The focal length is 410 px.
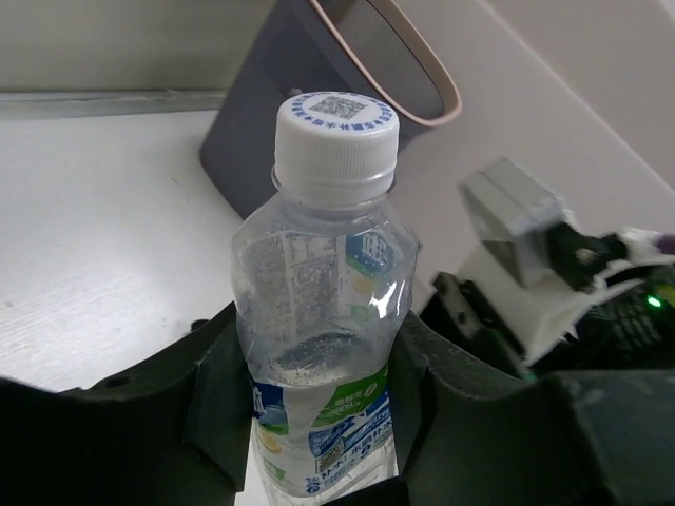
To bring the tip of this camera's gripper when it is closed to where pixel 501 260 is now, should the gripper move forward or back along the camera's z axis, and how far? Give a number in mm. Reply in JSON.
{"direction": "forward", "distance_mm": 34}

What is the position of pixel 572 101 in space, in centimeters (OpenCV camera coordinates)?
(35.0, -23.8, 61.8)

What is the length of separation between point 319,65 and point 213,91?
13.99 inches

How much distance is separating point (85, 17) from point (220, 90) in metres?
0.280

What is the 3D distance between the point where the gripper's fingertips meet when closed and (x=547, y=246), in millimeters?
89

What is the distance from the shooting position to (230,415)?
0.099m

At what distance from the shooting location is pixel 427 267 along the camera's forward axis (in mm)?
808

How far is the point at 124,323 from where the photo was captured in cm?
44.9

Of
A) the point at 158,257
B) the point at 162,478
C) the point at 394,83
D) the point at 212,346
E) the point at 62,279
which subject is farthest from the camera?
the point at 394,83

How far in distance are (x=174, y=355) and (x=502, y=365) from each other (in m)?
0.135

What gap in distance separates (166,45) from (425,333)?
2.083 ft

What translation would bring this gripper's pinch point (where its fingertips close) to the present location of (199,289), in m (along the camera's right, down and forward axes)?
(-0.174, 0.023, 0.376)

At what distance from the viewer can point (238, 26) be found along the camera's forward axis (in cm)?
63.5

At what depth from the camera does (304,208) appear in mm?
102

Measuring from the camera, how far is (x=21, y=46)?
0.460 meters

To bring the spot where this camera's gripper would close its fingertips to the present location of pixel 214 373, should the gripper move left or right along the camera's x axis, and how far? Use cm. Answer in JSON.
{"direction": "left", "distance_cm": 2.1}

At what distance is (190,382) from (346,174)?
54 mm

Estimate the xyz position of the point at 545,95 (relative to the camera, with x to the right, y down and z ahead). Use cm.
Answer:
(31.6, -25.2, 62.9)

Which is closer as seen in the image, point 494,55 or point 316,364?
point 316,364

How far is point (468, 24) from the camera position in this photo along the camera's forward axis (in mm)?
650

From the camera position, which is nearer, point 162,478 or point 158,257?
point 162,478

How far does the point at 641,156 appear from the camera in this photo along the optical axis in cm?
61.6

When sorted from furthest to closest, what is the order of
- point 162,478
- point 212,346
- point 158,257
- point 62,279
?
point 158,257
point 62,279
point 212,346
point 162,478

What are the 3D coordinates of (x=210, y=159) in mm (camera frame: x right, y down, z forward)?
(-193, -147, 609)

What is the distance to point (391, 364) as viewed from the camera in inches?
4.81

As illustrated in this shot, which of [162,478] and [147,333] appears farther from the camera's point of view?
[147,333]

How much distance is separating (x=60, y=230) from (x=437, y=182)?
0.578m
